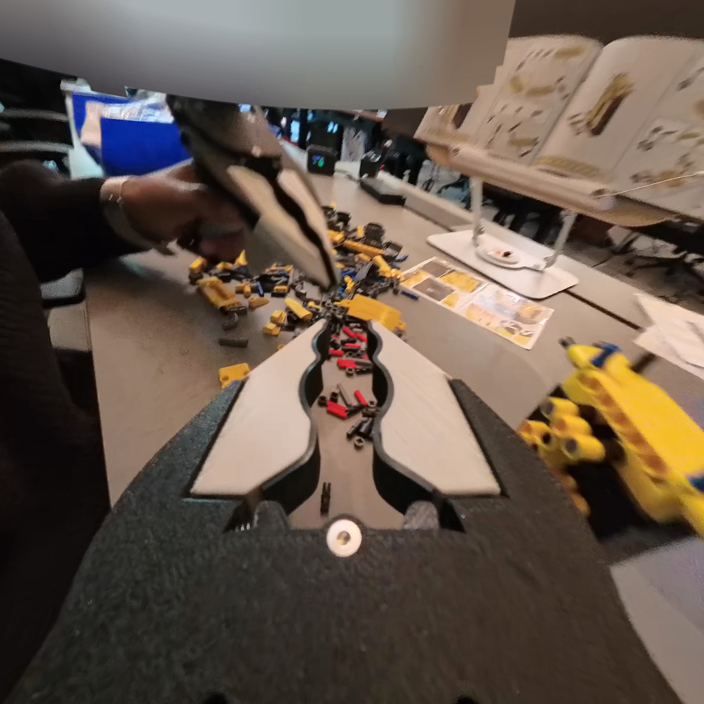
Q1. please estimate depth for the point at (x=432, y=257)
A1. 19.0 inches

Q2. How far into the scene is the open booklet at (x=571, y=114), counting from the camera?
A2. 13.3 inches

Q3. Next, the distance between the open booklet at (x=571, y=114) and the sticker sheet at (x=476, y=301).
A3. 8.9 inches

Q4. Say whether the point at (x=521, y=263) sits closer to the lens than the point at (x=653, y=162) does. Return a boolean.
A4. false

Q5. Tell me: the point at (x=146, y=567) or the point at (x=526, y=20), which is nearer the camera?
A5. the point at (x=146, y=567)

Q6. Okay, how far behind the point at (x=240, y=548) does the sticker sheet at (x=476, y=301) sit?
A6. 13.6 inches

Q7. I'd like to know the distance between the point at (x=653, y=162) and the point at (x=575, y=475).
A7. 15.0 inches

